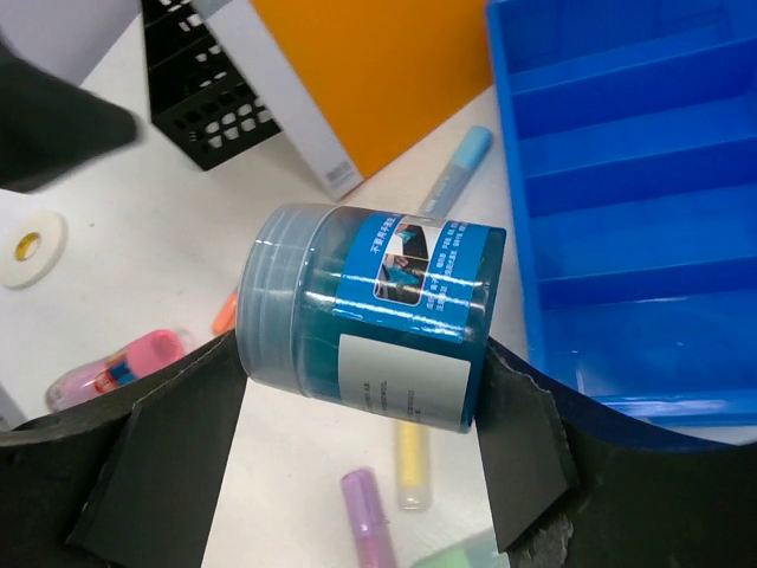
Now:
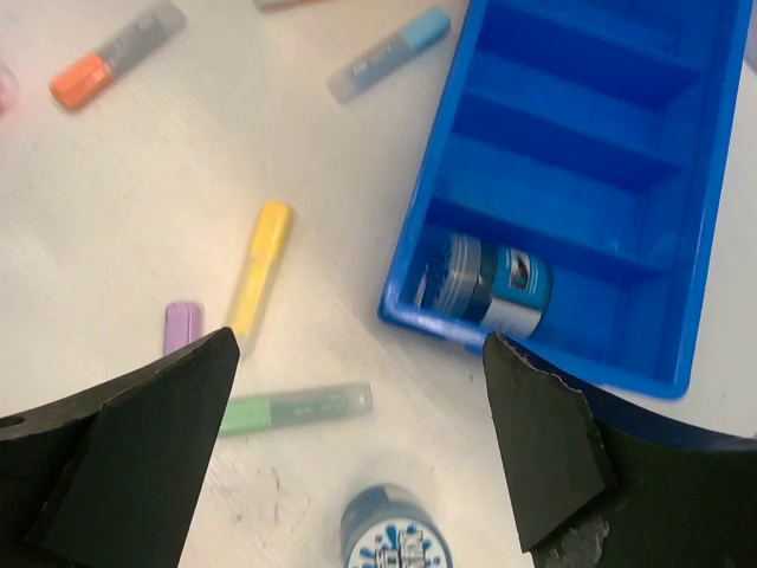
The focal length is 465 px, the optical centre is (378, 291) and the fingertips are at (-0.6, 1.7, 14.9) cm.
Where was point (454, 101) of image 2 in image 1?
[517, 193]
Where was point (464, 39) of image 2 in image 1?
[507, 139]
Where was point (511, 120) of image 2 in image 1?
[582, 181]
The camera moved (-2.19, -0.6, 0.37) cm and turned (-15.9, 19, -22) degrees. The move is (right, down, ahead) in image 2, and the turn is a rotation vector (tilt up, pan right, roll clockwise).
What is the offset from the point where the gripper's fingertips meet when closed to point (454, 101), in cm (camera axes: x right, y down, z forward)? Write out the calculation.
Match in image 1: (517, 193)
Lens distortion: small
With the camera's turn undone = (517, 193) rotated by (15.9, -19, 22) degrees = (419, 92)
Disparity in x = 419 - 454 = -35 px
Pixels from centre = 419 - 378 = 41 px
Depth = (focal length × move right - pixels from centre × move ahead) / disparity = (465 × (-2.19) - 41 × 0.37) / (-35) = (-1018.35 - 15.17) / (-35) = -1033.52 / (-35) = 29.5 cm
Right of the camera = (x - centre x) × depth / focal length = (454 - 378) × 29.5 / 465 = 4.8 cm
Down from the camera = (y - centre y) × depth / focal length = (101 - 291) × 29.5 / 465 = -12.1 cm
Offset = (right, down, depth) - fingertips = (4.8, -12.1, 29.5) - (-0.6, 1.7, 14.9) = (5.4, -13.8, 14.6) cm
Between the fingers? no
